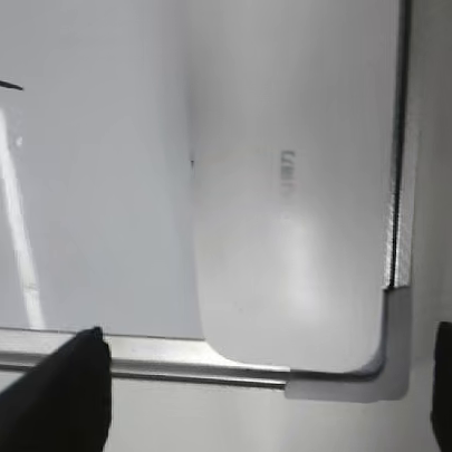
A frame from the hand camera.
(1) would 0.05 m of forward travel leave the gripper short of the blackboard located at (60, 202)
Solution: Yes
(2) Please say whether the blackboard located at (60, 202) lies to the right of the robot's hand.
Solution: No
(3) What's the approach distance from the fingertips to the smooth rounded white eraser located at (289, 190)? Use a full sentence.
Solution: The forward offset of the smooth rounded white eraser located at (289, 190) from the gripper's fingertips along the gripper's pointing direction is 2.4 in.
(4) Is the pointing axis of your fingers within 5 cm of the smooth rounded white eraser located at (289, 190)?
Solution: Yes
